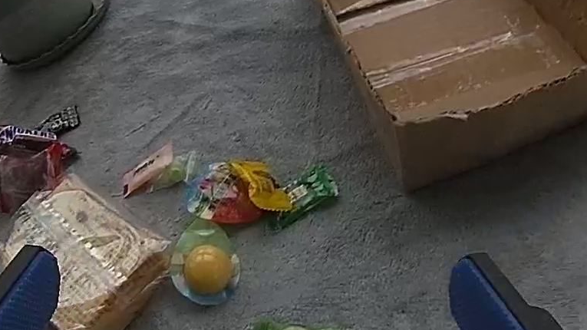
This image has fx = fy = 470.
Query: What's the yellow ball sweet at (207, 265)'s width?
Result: Around 3 centimeters, I'd say.
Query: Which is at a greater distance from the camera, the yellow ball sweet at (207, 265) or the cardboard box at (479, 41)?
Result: The cardboard box is the more distant one.
